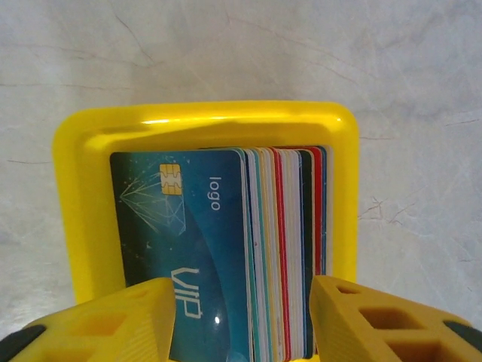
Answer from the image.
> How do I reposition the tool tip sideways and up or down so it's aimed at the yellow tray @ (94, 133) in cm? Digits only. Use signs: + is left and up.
6, 4
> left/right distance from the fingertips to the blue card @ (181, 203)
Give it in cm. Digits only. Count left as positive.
2
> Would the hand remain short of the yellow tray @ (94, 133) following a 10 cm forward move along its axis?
no
